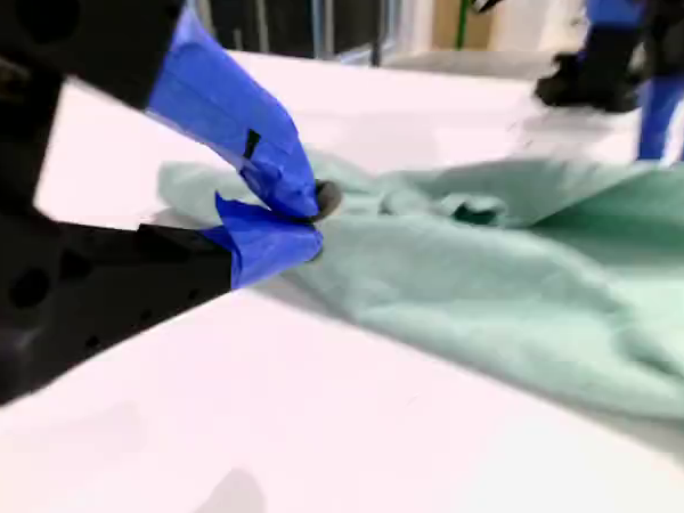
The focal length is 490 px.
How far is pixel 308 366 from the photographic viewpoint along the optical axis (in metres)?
0.171

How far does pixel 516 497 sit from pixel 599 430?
0.037 metres

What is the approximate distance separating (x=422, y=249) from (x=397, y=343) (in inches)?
1.55

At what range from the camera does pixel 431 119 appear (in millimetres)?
456

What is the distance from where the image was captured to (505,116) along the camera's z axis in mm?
460

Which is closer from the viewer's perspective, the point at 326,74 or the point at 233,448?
the point at 233,448

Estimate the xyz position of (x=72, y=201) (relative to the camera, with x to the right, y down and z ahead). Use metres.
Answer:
(-0.155, -0.036, 0.296)

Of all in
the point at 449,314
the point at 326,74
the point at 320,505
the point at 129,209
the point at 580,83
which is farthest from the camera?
the point at 326,74

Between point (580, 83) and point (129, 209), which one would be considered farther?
point (580, 83)

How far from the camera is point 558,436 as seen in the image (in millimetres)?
145

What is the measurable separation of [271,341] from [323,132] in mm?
282

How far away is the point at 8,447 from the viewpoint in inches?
5.80

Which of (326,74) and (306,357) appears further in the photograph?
(326,74)

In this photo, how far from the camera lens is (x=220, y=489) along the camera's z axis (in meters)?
0.134

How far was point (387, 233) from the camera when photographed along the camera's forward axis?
0.607 ft

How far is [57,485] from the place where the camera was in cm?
13.7

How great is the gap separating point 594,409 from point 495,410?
30 mm

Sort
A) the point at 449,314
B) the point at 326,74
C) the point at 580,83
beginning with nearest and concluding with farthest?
1. the point at 449,314
2. the point at 580,83
3. the point at 326,74

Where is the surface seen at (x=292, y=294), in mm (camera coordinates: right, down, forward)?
(-21, 18, 208)

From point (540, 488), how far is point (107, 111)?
1.620 feet

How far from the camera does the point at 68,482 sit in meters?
0.137

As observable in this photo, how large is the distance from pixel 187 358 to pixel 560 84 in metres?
0.472

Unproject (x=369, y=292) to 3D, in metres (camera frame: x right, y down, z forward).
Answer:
(0.011, 0.015, 0.191)
